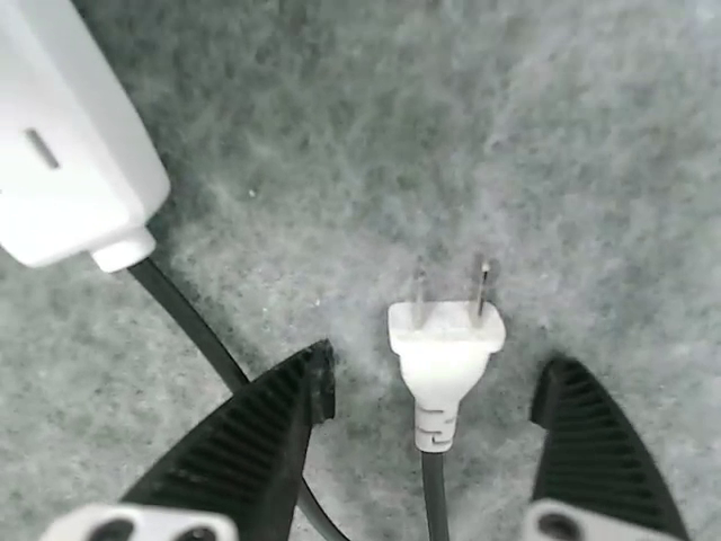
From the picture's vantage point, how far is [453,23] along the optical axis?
9.9 centimetres

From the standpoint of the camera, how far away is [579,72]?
0.104 meters

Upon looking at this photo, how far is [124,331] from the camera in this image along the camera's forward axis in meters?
0.126

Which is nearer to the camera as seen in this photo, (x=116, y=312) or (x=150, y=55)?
(x=150, y=55)

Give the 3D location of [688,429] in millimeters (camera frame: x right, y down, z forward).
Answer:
(95, 47, 146)

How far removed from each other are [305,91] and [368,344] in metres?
0.063

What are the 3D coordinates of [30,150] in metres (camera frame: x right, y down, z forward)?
(-0.056, -0.020, 0.088)

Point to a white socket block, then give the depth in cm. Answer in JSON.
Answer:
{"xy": [62, 148], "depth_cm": 8.8}

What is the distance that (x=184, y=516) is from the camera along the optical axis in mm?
74

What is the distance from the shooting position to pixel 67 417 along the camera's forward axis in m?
0.136

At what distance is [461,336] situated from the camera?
12.2 cm

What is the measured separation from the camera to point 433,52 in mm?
101

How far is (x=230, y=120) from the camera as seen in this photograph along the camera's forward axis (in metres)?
0.105

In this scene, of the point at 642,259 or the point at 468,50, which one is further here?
the point at 642,259

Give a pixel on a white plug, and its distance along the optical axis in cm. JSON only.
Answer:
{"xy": [445, 339], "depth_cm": 12.1}

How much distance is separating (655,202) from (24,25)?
0.127 m

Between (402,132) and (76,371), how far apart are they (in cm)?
10.0

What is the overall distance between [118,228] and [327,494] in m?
0.100

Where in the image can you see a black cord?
(193, 327)

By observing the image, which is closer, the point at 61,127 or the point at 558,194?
the point at 61,127
